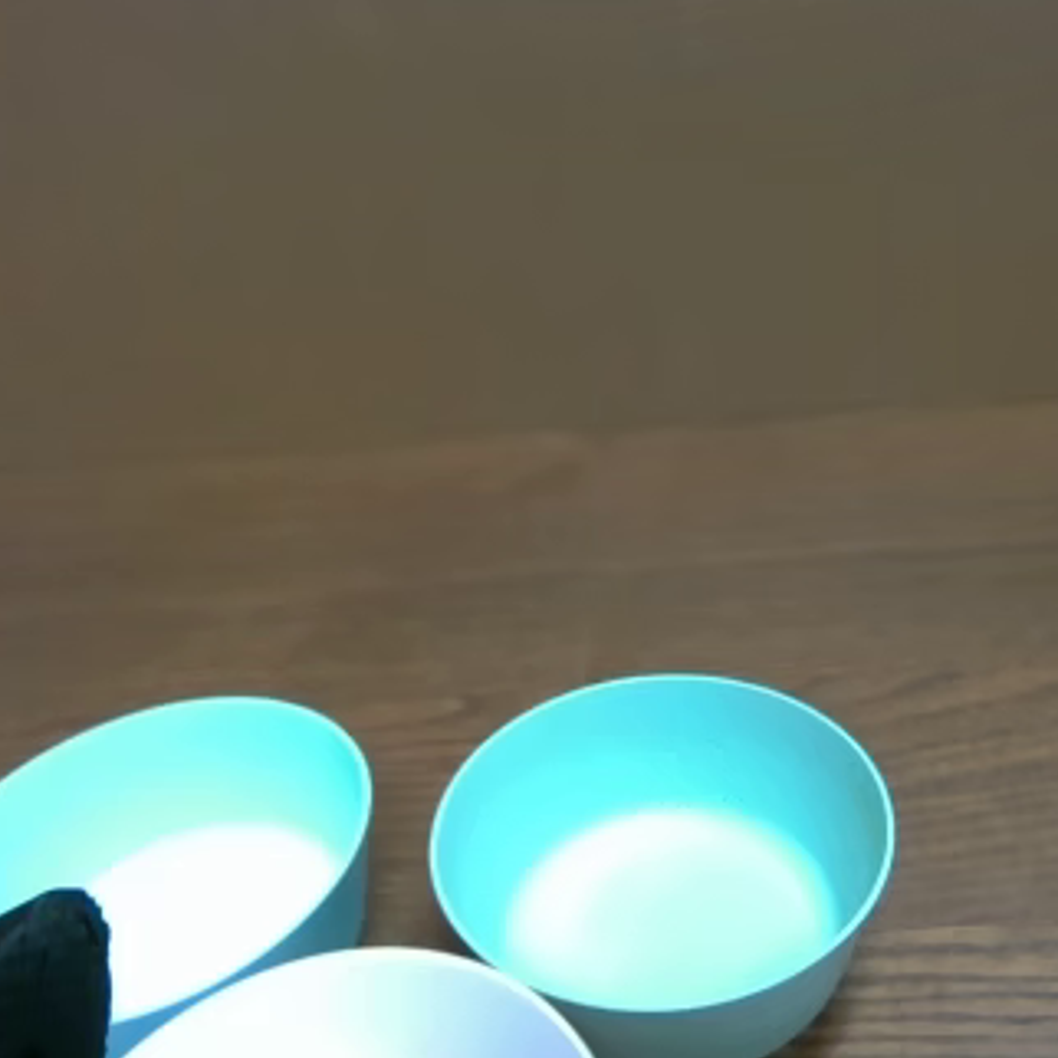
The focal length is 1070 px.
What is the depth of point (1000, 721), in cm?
37.0
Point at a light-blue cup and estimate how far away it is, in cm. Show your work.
Location: (662, 826)
Edges: (521, 716), (830, 996)
Apparent size = √((830 − 521)² + (996 − 716)²) = 417 px
Real size ≈ 11.7 cm
Distance from the camera = focal length × real size / apparent size = 1070 × 11.7 / 417 = 30.0 cm
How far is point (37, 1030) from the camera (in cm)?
8.4
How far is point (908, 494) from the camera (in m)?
0.520
